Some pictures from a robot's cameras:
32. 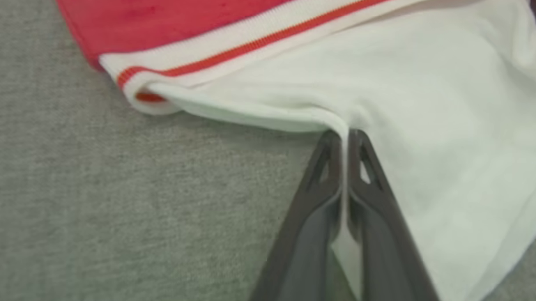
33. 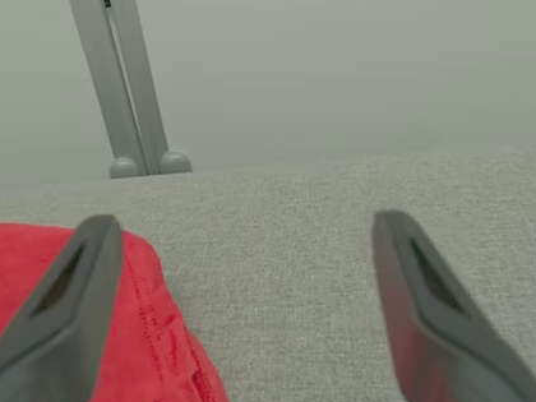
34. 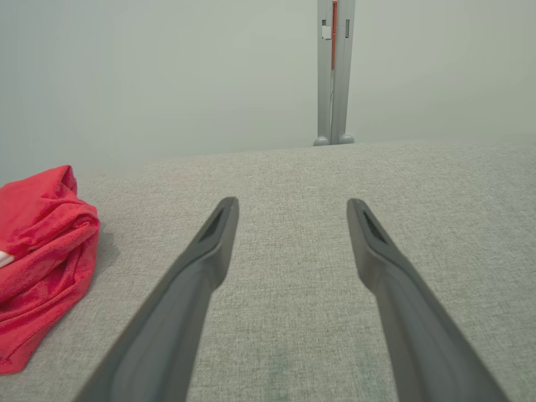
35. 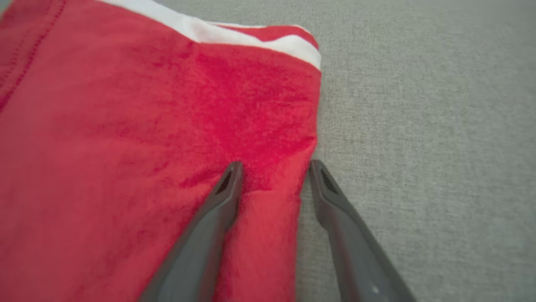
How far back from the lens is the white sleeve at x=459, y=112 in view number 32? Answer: Approximately 4.3 inches.
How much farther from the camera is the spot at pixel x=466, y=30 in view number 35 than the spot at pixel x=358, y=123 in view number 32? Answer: 1.7 inches.
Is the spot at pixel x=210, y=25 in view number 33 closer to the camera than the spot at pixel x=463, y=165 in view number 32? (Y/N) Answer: N.
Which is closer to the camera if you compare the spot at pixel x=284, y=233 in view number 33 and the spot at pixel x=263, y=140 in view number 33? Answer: The spot at pixel x=284, y=233 in view number 33.
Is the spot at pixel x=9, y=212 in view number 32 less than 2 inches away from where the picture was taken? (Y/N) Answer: N.
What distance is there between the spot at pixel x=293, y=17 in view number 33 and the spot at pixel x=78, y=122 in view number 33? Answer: Approximately 11.8 inches.
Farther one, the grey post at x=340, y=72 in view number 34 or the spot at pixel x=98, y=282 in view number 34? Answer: The grey post at x=340, y=72 in view number 34.
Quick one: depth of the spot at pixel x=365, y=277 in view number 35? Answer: Approximately 2.3 inches.
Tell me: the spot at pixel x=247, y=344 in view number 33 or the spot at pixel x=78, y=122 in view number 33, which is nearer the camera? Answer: The spot at pixel x=247, y=344 in view number 33.
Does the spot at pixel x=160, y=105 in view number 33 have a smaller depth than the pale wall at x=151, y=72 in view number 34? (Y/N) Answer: N.
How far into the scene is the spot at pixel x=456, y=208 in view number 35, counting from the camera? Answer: Approximately 3.4 inches.
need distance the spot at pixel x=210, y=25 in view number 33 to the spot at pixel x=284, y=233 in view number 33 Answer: Approximately 16.8 inches.
